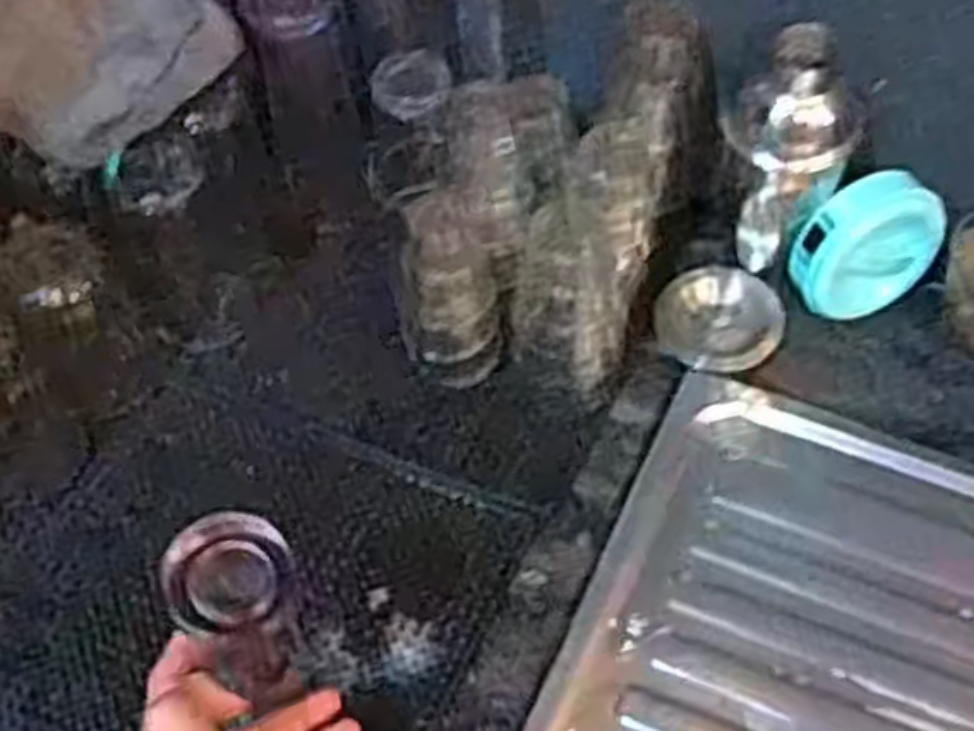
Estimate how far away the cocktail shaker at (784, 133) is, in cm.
78.9
